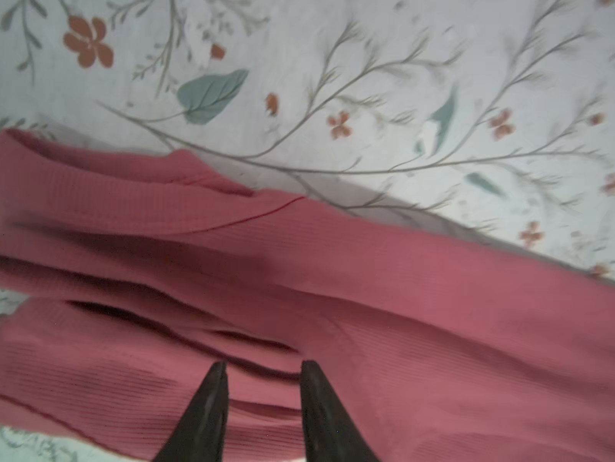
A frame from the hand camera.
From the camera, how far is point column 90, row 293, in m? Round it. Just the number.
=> 0.09
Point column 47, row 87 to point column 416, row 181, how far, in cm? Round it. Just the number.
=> 17
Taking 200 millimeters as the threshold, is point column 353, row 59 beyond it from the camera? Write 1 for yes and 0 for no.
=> 0
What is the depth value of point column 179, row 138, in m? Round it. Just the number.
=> 0.11
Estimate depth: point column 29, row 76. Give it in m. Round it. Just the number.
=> 0.09
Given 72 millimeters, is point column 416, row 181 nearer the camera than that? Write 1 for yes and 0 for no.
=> 0
